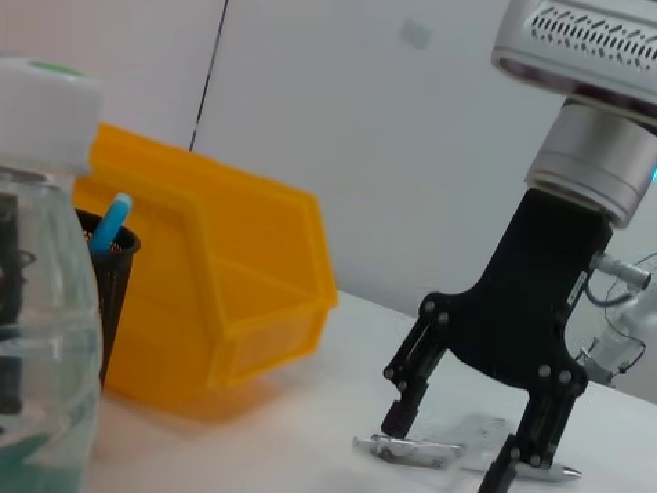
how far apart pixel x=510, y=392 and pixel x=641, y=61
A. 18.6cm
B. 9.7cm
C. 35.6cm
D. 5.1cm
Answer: C
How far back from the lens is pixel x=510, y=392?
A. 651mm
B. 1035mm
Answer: A
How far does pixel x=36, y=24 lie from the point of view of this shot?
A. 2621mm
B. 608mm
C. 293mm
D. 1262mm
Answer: B
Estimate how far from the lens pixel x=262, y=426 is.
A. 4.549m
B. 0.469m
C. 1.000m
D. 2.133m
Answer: B
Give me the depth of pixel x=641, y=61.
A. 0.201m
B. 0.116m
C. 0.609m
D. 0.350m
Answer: D
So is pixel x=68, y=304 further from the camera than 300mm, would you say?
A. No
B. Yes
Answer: A
